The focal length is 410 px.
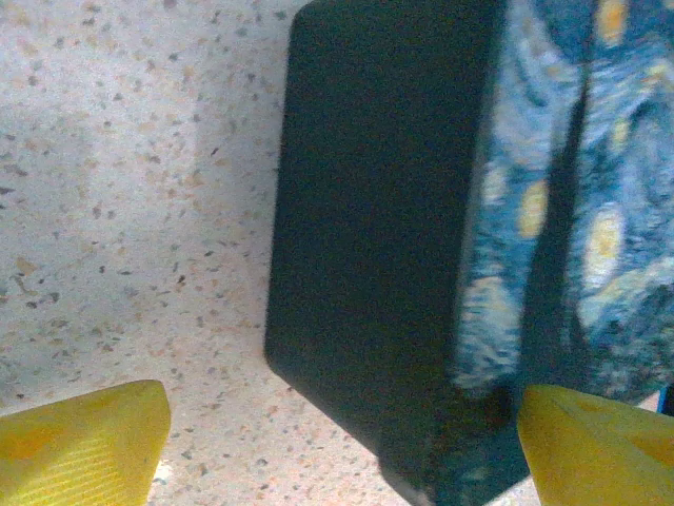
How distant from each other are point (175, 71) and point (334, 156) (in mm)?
48

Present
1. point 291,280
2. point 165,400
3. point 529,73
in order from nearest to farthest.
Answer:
point 529,73, point 165,400, point 291,280

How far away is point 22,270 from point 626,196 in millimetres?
154

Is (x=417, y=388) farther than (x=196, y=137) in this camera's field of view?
No

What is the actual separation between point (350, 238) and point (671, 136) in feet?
0.35

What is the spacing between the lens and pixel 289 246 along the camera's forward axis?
0.406 feet

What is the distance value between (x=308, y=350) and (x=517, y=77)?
8.3cm

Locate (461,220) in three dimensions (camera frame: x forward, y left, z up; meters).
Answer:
(0.073, -0.022, 0.006)

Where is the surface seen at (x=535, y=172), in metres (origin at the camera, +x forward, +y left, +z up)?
(0.081, -0.039, 0.016)

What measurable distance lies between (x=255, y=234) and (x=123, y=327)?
0.04 m

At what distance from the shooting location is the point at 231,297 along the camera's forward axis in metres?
0.13

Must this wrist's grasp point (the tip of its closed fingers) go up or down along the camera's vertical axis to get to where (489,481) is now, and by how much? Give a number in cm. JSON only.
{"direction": "down", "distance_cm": 1.7}

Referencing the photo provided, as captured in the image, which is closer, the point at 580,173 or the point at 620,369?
the point at 580,173

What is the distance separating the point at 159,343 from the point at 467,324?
0.09m

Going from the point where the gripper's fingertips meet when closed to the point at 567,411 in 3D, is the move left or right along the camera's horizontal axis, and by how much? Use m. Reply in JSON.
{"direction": "right", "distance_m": 0.041}

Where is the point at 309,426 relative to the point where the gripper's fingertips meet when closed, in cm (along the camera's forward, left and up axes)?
(6.3, 1.2, -3.2)

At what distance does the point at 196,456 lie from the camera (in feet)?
0.42

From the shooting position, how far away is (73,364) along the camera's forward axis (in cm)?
10.4

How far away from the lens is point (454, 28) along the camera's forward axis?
0.244ft

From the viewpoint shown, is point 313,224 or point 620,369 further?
point 620,369

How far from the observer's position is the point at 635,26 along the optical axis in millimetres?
95

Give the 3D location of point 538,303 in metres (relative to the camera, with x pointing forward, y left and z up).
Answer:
(0.091, -0.045, -0.011)

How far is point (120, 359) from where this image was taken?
11.1 centimetres

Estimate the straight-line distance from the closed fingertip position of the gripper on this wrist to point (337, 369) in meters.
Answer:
0.01

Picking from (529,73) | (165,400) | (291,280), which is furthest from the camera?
(291,280)

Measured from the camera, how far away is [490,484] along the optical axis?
0.301ft

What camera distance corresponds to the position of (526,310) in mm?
88
